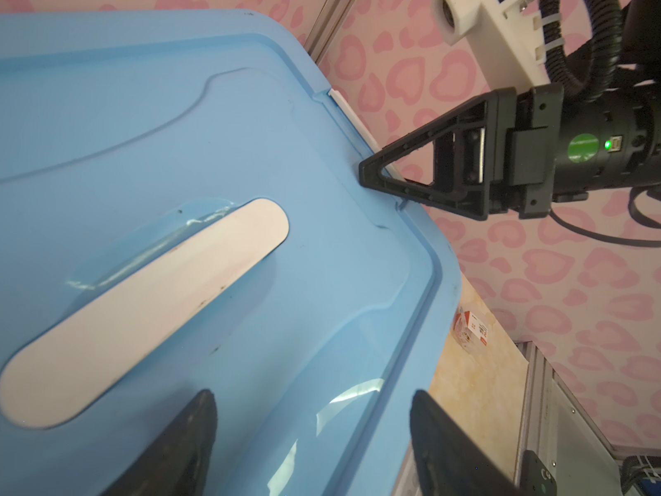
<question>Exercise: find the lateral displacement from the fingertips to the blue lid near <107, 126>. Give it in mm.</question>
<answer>83 mm to the left.</answer>
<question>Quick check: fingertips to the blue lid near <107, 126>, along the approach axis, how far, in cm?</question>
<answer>~6.4 cm.</answer>
